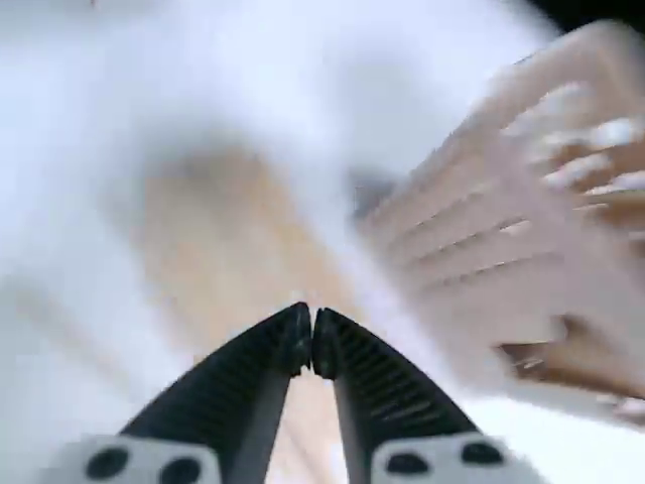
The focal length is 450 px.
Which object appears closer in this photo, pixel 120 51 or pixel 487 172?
pixel 487 172

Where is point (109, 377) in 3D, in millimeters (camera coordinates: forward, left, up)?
(227, 112, -67)

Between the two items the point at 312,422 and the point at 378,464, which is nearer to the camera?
the point at 378,464

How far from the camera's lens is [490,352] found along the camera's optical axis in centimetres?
24.4

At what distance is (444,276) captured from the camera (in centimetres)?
24.0

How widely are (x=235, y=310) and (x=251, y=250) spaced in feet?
0.117

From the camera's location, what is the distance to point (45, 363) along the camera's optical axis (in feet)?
0.723

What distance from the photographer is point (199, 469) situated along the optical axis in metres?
0.073

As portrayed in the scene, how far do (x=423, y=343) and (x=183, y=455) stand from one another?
0.729ft

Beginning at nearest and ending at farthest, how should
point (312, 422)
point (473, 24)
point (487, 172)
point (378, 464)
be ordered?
point (378, 464)
point (487, 172)
point (312, 422)
point (473, 24)

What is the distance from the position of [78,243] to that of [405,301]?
188mm

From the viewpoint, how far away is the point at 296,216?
28.0 centimetres

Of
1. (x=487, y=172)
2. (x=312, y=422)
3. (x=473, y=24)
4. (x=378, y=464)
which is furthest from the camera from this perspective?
(x=473, y=24)

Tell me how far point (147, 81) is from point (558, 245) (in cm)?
24.7

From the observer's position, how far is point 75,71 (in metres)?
0.268

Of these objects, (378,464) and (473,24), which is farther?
(473,24)

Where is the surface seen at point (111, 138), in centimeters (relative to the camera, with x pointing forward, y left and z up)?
(26.2, 12.8, 6.0)

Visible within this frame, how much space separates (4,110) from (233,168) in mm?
126

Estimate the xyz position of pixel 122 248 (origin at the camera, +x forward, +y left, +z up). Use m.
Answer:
(0.246, 0.114, -0.003)

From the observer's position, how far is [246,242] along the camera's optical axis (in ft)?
0.873

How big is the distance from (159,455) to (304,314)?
6.2 centimetres

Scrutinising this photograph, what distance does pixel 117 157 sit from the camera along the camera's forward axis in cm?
25.9

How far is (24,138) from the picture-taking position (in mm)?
248
